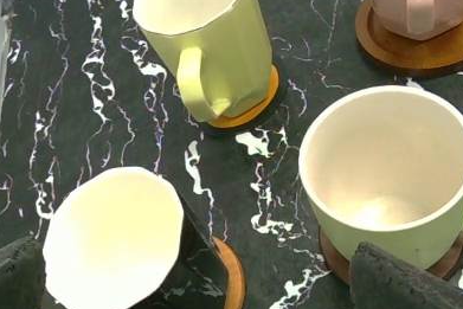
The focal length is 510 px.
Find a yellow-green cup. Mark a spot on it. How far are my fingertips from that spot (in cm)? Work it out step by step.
Where the fingertips would meet: at (195, 248), depth ≈ 14.9 cm
Yellow-green cup: at (193, 1), depth ≈ 36.2 cm
Ahead = object depth - fingertip depth = 36.2 - 14.9 = 21.3 cm
Right of the fingertips ≈ -0.5 cm
Down from the fingertips ≈ -14.9 cm
Straight-line distance = √(ahead² + right² + down²) = √(21.3² + (-0.5)² + (-14.9)²) = 26.0 cm
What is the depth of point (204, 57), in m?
0.346
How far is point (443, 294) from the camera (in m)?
0.098
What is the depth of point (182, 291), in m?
0.272
